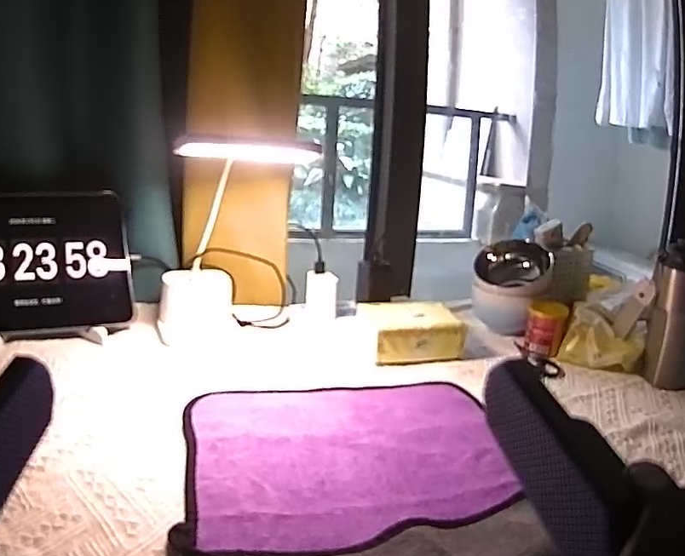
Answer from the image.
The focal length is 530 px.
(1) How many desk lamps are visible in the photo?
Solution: One desk lamp
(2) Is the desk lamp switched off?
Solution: No, it is lit.
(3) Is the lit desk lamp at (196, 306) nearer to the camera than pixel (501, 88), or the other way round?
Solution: lit desk lamp at (196, 306)
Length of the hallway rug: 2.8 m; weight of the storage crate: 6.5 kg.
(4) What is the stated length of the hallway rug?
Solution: 2.8 m
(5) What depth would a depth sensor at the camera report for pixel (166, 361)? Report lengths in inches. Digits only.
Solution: 22.5
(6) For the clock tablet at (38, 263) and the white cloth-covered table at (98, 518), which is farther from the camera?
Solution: clock tablet
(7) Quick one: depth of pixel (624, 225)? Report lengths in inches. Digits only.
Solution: 98.3
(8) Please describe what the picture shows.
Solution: The picture shows a table with a pale patterned covering, on which a purple cloth with a dark border lies before a lit lamp, a screen displaying the time, a yellow package and various other items, with a window behind them and dark gripper parts at the edges.
